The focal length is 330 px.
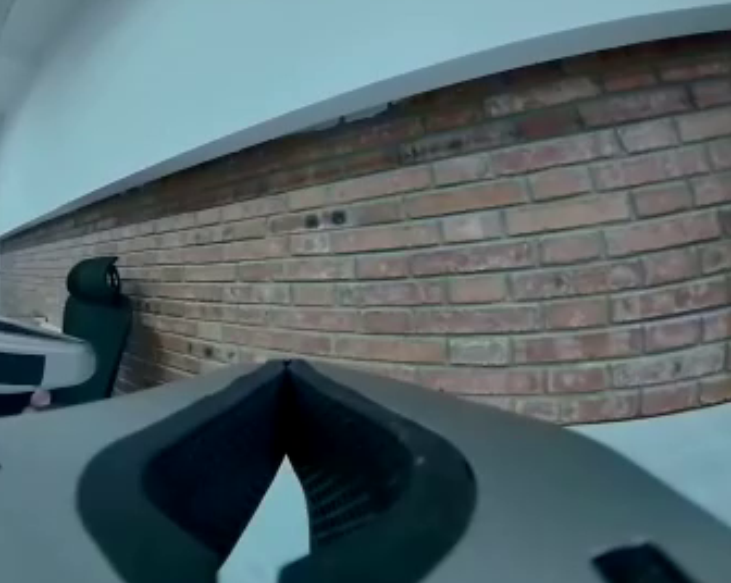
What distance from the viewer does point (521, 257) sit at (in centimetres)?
59.8

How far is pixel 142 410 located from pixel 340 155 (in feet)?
2.370

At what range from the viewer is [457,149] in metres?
0.613

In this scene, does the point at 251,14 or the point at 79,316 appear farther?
the point at 79,316

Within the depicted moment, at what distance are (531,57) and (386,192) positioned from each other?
0.386m

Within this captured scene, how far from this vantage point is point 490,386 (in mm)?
641

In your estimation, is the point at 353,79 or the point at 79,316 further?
the point at 79,316

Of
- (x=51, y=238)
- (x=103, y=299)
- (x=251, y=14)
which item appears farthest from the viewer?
(x=51, y=238)

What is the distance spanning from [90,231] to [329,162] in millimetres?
1344

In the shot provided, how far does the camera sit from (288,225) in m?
0.780

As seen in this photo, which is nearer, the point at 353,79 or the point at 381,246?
the point at 353,79

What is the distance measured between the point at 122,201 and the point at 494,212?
1.359m

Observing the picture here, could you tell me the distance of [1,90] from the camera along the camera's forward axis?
1683 millimetres

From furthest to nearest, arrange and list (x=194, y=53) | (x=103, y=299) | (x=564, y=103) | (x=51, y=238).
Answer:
(x=51, y=238) → (x=103, y=299) → (x=194, y=53) → (x=564, y=103)

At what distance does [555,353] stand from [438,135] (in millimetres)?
467

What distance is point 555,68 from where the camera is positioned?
20.40 inches

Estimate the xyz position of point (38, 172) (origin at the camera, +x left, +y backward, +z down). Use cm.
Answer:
(201.7, -131.3, -62.0)

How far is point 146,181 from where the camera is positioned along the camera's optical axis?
927 mm

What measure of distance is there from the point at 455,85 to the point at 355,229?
37.5 cm

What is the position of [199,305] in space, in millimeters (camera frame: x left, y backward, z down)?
(497, -927, 61)

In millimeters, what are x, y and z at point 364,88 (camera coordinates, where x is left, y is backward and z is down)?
(-11, -540, -376)

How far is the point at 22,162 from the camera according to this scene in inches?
59.48

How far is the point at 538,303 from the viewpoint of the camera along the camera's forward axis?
0.595 metres
